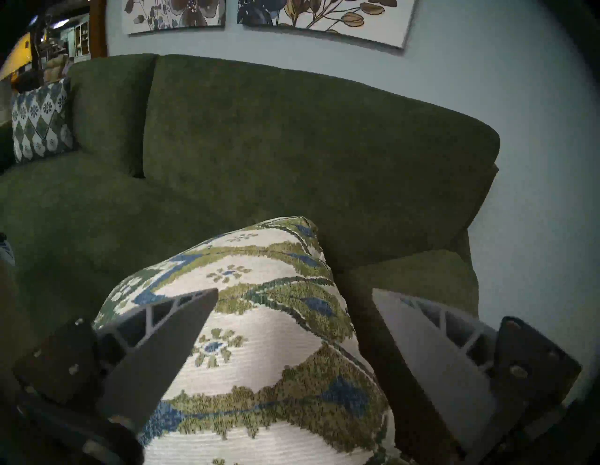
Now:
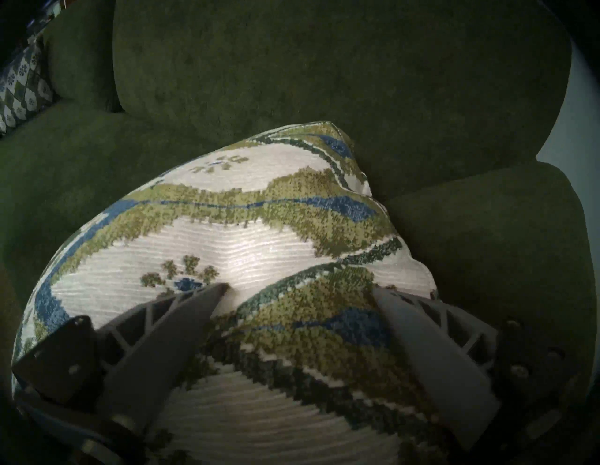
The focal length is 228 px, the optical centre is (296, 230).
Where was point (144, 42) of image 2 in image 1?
[176, 133]
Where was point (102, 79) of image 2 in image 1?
[131, 147]
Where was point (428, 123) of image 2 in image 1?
[368, 223]
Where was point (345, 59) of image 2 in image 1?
[318, 180]
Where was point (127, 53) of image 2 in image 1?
[159, 135]
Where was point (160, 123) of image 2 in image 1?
[178, 195]
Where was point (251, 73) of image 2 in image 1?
[257, 178]
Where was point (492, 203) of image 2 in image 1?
[398, 275]
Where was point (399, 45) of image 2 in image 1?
[351, 175]
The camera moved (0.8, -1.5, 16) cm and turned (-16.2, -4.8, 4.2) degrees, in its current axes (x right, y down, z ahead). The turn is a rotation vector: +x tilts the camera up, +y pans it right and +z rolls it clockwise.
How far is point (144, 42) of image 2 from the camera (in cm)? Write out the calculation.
Same point in image 1: (176, 133)
Lens distortion: too large to triangulate
Depth: about 40.9 cm
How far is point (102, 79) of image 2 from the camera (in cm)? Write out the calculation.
Same point in image 1: (131, 147)
Lens distortion: too large to triangulate
Depth: about 54.1 cm
